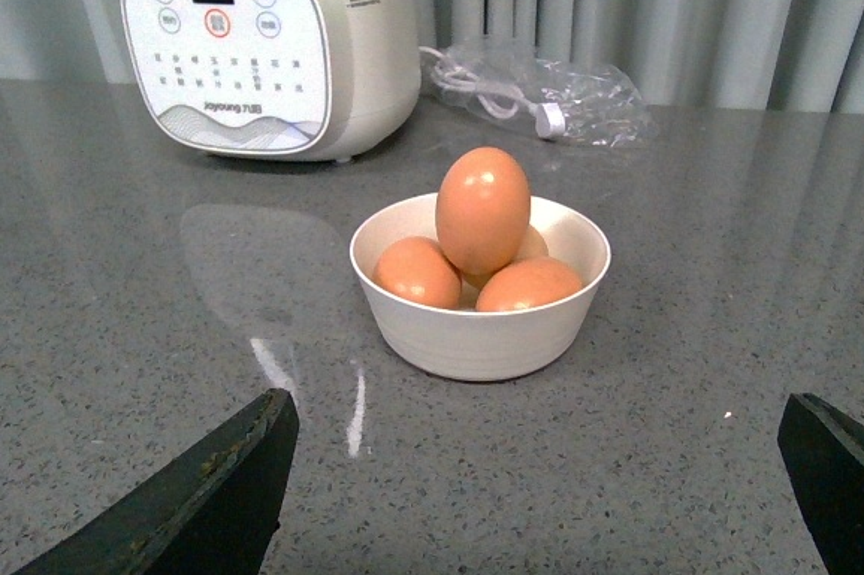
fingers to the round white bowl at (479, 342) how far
Around 138 mm.

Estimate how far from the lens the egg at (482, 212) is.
Around 253 mm.

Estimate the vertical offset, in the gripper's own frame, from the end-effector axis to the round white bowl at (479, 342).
73 mm down.

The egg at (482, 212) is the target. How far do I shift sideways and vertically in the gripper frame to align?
7 mm left / 34 mm down.

